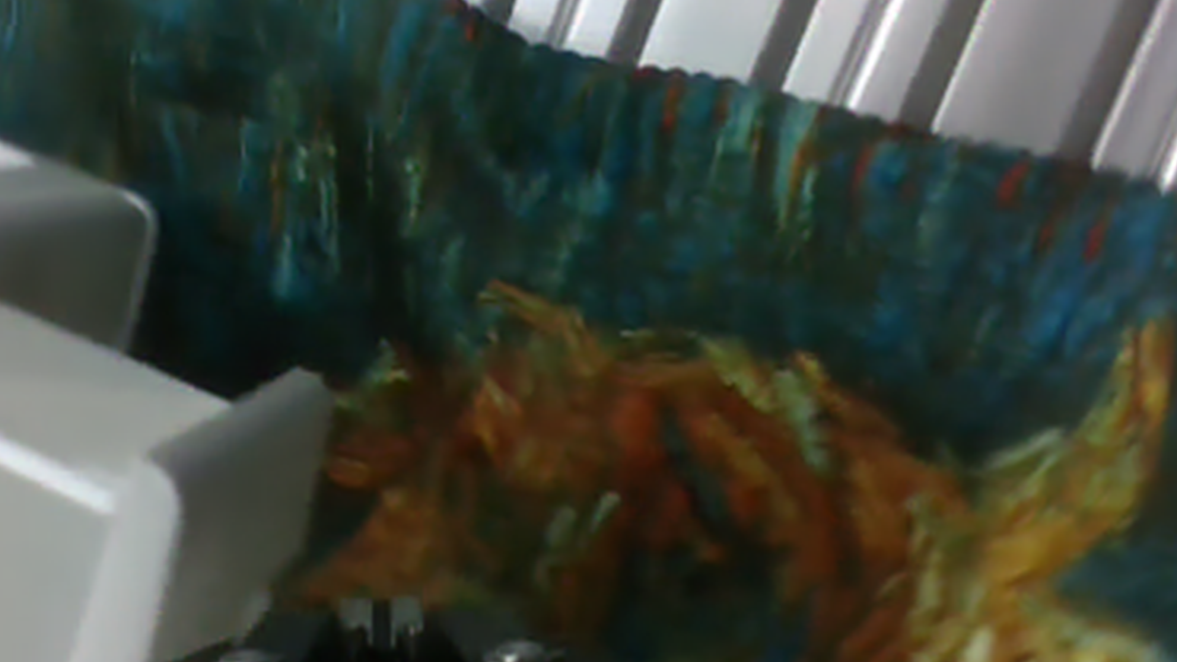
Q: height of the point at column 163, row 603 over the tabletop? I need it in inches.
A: 7.0 inches
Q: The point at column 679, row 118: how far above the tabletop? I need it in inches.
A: 0.0 inches
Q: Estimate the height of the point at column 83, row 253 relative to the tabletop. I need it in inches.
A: 1.3 inches
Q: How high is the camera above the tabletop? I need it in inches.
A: 16.0 inches
